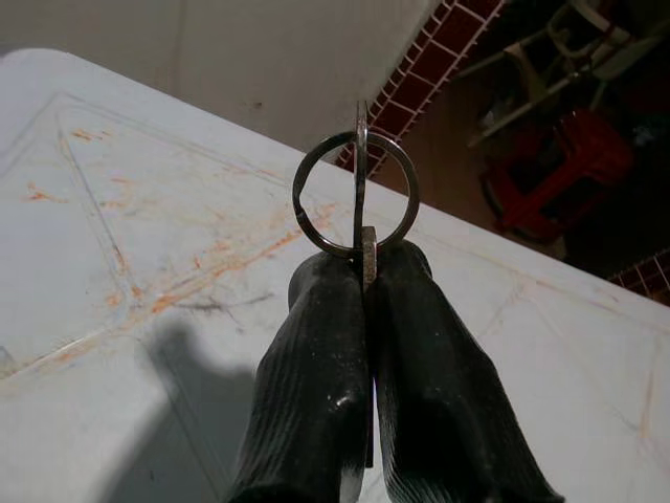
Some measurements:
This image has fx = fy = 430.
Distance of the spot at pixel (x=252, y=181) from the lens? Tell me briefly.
Its depth is about 21.9 cm.
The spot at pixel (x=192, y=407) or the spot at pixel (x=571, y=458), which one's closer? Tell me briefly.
The nearer one is the spot at pixel (x=192, y=407).
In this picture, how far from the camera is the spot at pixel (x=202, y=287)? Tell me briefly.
Somewhere near 17.4 cm.
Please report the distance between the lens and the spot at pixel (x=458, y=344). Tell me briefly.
I'd say 6.4 cm.
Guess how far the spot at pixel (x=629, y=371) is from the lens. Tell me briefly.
Maybe 27.5 cm.
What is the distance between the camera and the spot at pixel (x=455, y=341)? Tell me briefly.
Close to 6.4 cm.
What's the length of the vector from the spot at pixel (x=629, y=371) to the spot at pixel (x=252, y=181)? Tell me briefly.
I'd say 27.1 cm.
